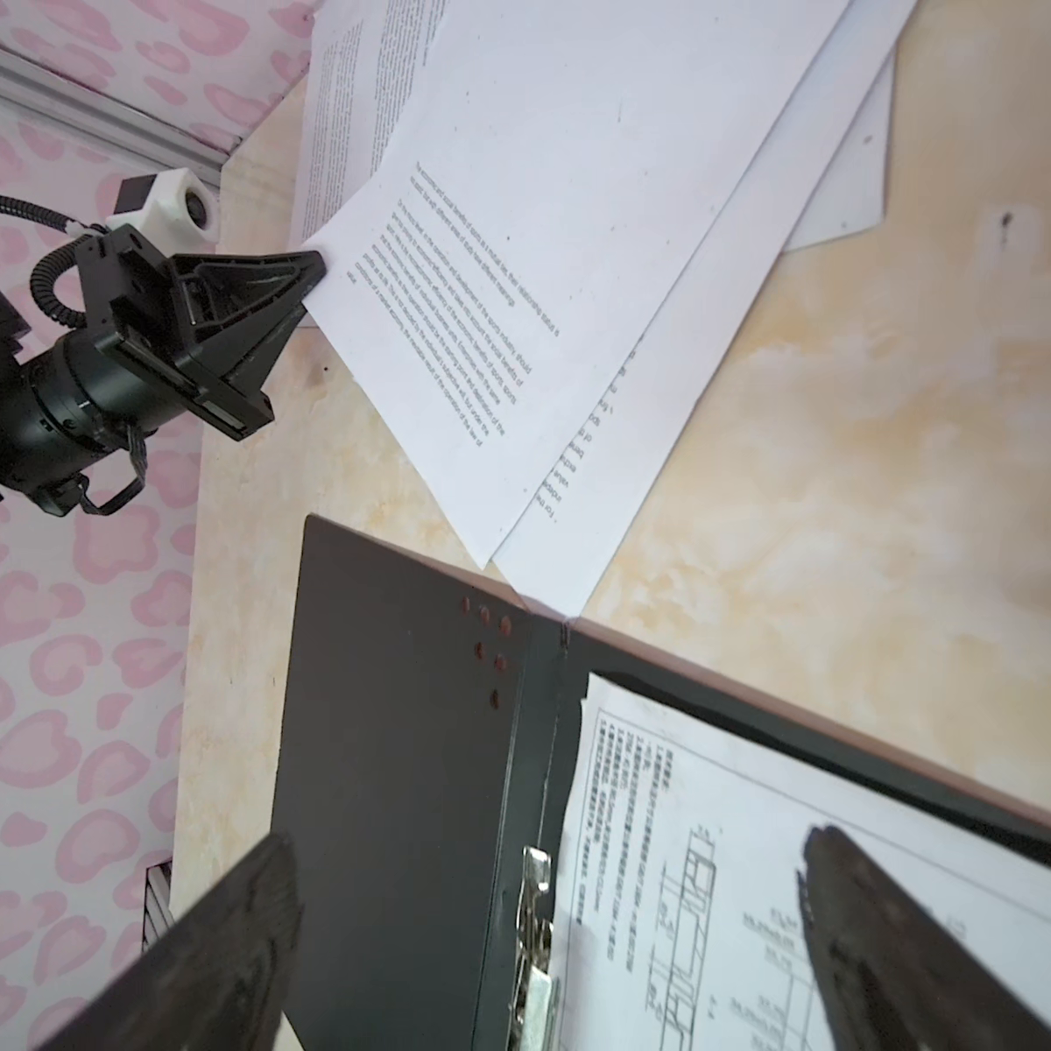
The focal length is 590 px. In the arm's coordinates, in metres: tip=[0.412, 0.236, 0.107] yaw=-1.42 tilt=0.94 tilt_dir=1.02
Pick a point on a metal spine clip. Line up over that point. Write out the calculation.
Metal spine clip: at (538, 908)
Where the gripper would land: (796, 745)
Offset right in the picture ≈ -0.103 m
Offset up in the picture ≈ -0.075 m
Picture right, in the arm's axes = (cos(yaw), sin(yaw)) = (cos(-1.42), sin(-1.42)) = (0.150, -0.989)
Picture up, in the arm's axes = (-sin(yaw), cos(yaw)) = (0.989, 0.150)
Move = offset right × picture right + offset up × picture up = -0.103 × (0.150, -0.989) + (-0.075) × (0.989, 0.150) = (-0.090, 0.091) m
Target = tip + move = (0.412, 0.236) + (-0.090, 0.091) = (0.322, 0.327) m
Distance to move = √((-0.090)² + 0.091²) = 0.128 m
Already lined up (within 0.02 m)? 0.128 ≥ 0.02, so no
